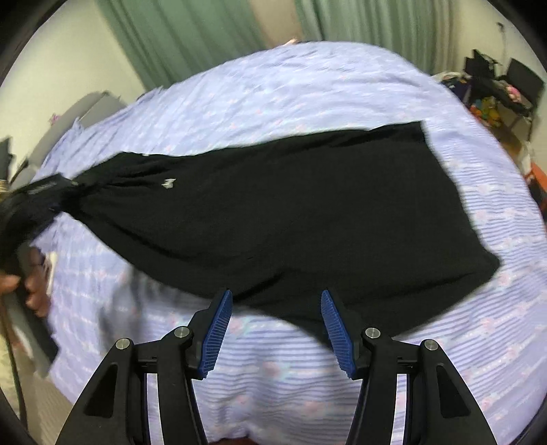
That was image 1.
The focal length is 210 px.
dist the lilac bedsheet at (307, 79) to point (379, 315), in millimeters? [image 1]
576 millimetres
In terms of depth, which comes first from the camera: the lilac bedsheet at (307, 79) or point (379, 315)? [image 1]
Point (379, 315)
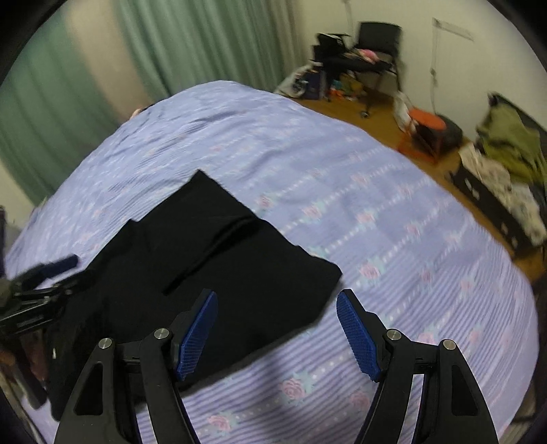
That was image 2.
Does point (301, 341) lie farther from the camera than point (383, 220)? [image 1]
Nope
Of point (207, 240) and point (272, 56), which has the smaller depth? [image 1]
Point (207, 240)
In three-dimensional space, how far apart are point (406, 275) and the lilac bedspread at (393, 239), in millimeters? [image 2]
45 millimetres
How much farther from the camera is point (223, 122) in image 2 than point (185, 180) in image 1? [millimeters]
151 millimetres
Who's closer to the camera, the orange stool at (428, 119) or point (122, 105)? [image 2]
The orange stool at (428, 119)
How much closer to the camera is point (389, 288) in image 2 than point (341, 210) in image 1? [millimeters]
45 millimetres
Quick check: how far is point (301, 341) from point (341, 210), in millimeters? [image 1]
147 millimetres
